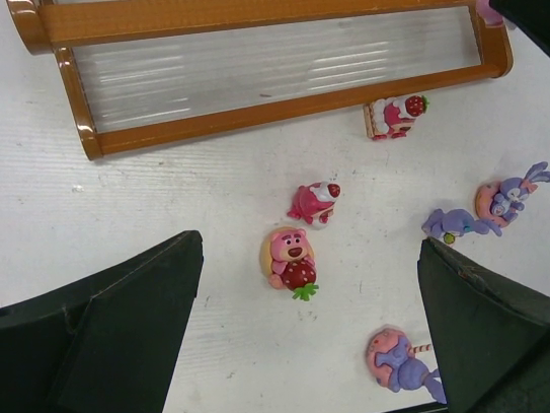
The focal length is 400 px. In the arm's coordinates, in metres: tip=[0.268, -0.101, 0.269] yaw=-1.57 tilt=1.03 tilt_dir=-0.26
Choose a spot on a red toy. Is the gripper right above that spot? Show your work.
Red toy: at (390, 117)
Spot straight below the gripper: (211, 236)
Error right in the picture ~ 0.171 m
Error up in the picture ~ 0.127 m
Picture right, in the arm's axes = (cos(yaw), sin(yaw)) = (cos(-1.57), sin(-1.57)) = (0.001, -1.000)
Picture up, in the arm's axes = (-sin(yaw), cos(yaw)) = (1.000, 0.001)
Move = error right * picture right + error up * picture up = 0.171 * (0.001, -1.000) + 0.127 * (1.000, 0.001) = (0.127, -0.171) m
New position = tip + move = (0.268, -0.101) + (0.127, -0.171) = (0.395, -0.272) m
Distance to move = sqrt(0.127**2 + (-0.171)**2) = 0.213 m
Lined up (within 0.02 m)? 0.213 >= 0.02, so no
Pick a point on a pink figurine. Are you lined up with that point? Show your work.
Pink figurine: at (314, 202)
Spot straight below the gripper: (211, 236)
Error right in the picture ~ 0.084 m
Error up in the picture ~ 0.033 m
Picture right, in the arm's axes = (cos(yaw), sin(yaw)) = (cos(-1.57), sin(-1.57)) = (0.001, -1.000)
Picture up, in the arm's axes = (-sin(yaw), cos(yaw)) = (1.000, 0.001)
Move = error right * picture right + error up * picture up = 0.084 * (0.001, -1.000) + 0.033 * (1.000, 0.001) = (0.033, -0.084) m
New position = tip + move = (0.268, -0.101) + (0.033, -0.084) = (0.301, -0.185) m
Distance to move = sqrt(0.033**2 + (-0.084)**2) = 0.090 m
Lined up (within 0.02 m)? 0.090 >= 0.02, so no
